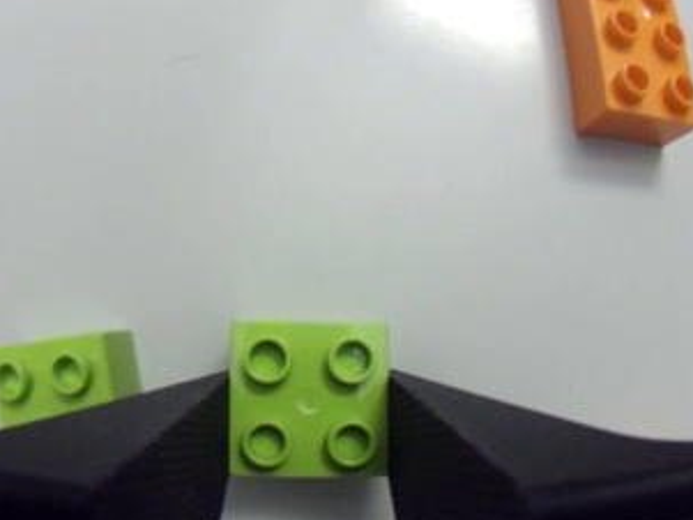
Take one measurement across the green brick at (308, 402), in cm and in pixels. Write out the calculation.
True size ≈ 3.2 cm
Edges: (308, 320), (308, 477)
Apparent size = 477 − 320 = 157 px
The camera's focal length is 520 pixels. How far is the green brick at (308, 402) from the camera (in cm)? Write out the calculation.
Distance from the camera = focal length × true size / apparent size = 520 × 3.2 / 157 = 10.6 cm
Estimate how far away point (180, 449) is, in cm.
6.7
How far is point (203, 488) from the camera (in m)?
0.079
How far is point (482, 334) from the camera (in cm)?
12.0
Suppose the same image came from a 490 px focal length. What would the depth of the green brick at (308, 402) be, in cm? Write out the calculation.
Distance from the camera = focal length × true size / apparent size = 490 × 3.2 / 157 = 10.0 cm
